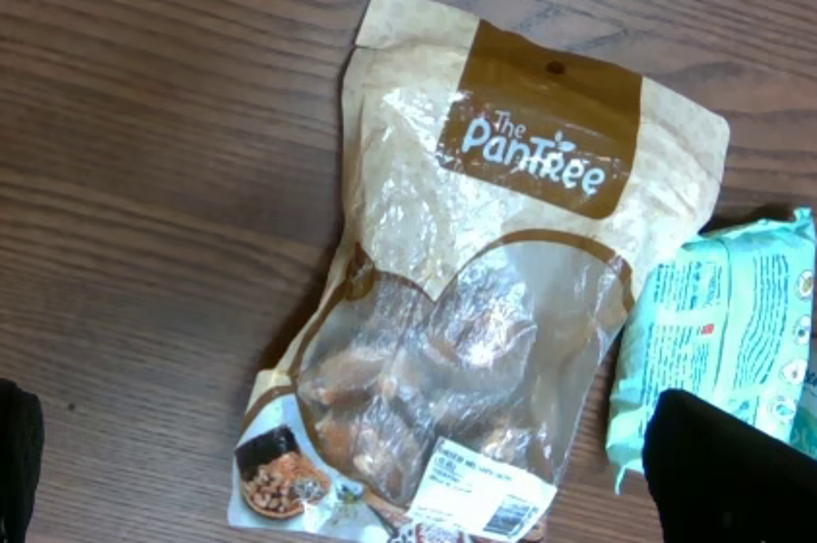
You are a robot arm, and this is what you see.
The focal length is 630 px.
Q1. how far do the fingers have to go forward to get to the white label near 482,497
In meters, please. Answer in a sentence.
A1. The remaining forward travel before the fingers are even with the white label near 482,497 is 0.10 meters.

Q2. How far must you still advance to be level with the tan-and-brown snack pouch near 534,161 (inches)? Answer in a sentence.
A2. The tan-and-brown snack pouch near 534,161 lies ahead of the gripper tips, along the gripper axis, by 6 inches.

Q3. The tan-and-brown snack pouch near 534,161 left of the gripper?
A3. No

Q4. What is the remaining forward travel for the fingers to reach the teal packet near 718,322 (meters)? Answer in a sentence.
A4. The forward distance from the fingertips along the tool axis to the teal packet near 718,322 is 0.14 meters.

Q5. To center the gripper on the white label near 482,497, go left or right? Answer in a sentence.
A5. Relative to my fingers, the white label near 482,497 is on my right.

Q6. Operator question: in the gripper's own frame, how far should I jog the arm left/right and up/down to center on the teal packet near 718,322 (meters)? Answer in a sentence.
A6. To center the teal packet near 718,322 on the tool axis, the gripper moves 0.16 meters to the right and 0.09 meters down.

